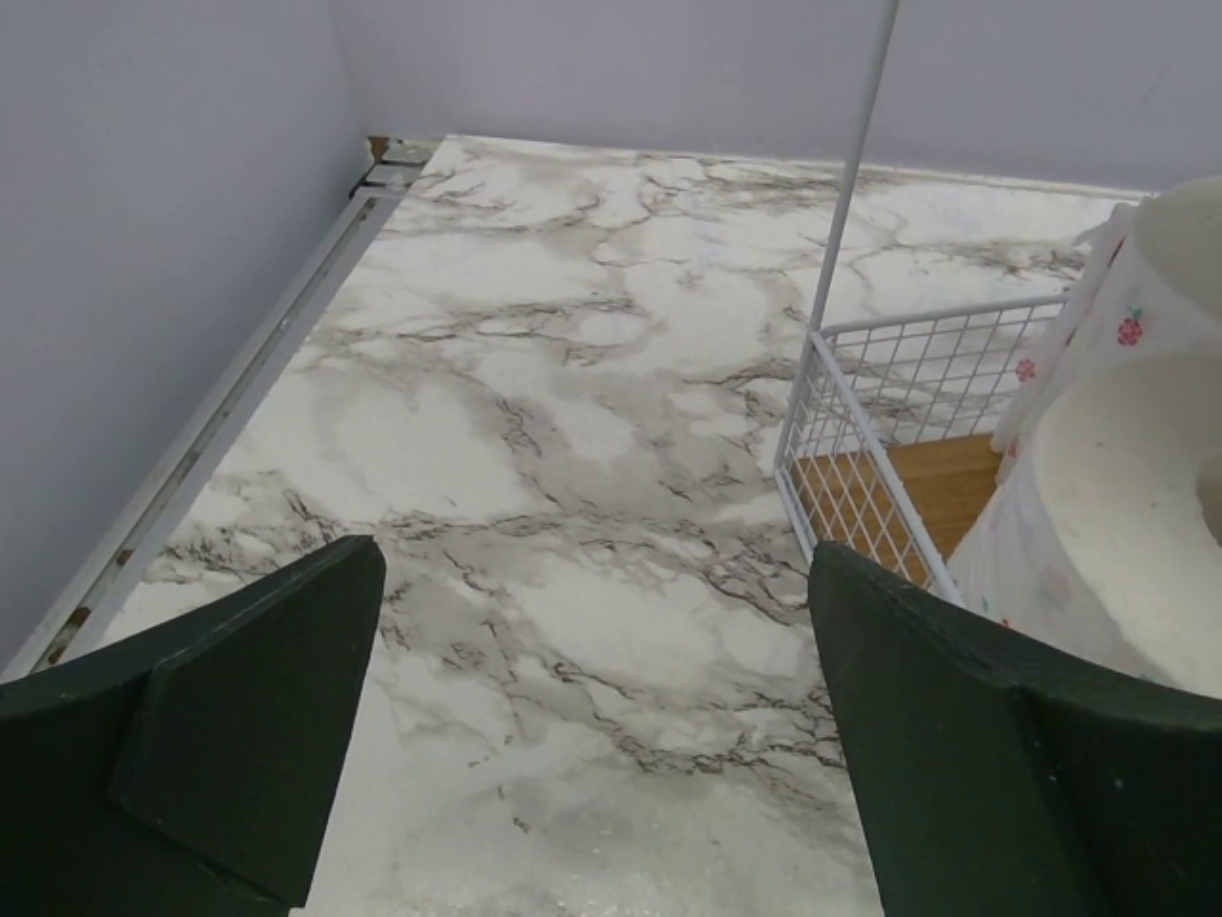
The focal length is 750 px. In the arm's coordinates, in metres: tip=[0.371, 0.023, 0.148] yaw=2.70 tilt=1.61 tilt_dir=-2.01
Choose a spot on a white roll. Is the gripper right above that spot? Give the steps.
White roll: at (1093, 553)
Where the gripper would land: (596, 791)
Offset right in the picture ≈ 0.107 m
Offset up in the picture ≈ 0.005 m
Picture right, in the arm's axes = (cos(yaw), sin(yaw)) = (cos(2.70), sin(2.70)) = (-0.904, 0.427)
Picture up, in the arm's axes = (-sin(yaw), cos(yaw)) = (-0.427, -0.904)
Move = offset right × picture right + offset up × picture up = 0.107 × (-0.904, 0.427) + 0.005 × (-0.427, -0.904) = (-0.099, 0.041) m
New position = tip + move = (0.371, 0.023) + (-0.099, 0.041) = (0.272, 0.064) m
Distance to move = √((-0.099)² + 0.041²) = 0.107 m
Lined up (within 0.02 m)? 0.107 ≥ 0.02, so no
